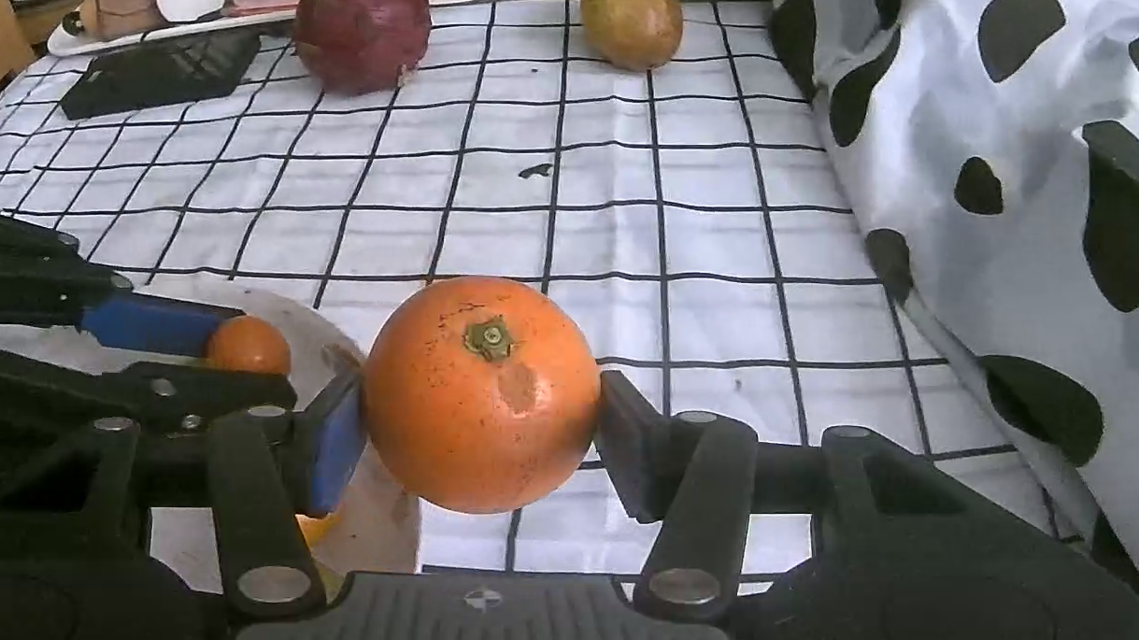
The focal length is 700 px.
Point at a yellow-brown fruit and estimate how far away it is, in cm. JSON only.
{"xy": [632, 18], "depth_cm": 34.2}
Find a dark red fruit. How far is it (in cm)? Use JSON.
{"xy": [363, 24], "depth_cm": 34.7}
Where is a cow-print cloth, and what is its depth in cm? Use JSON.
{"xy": [1052, 52], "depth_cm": 22.4}
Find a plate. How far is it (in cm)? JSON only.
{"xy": [314, 323], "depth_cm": 23.5}
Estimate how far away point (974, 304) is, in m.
0.208
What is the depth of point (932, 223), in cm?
23.8
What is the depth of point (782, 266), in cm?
25.9
